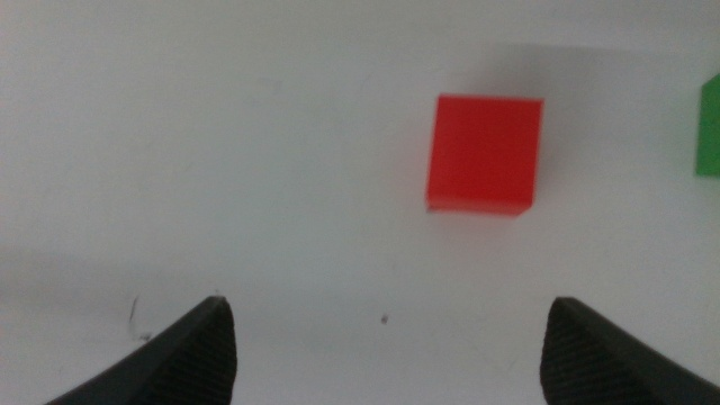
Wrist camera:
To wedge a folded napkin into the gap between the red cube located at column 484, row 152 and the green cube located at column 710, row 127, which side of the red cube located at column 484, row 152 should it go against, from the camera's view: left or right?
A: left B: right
B
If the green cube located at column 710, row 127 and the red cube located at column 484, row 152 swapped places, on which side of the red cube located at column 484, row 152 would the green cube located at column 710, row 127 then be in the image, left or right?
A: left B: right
A
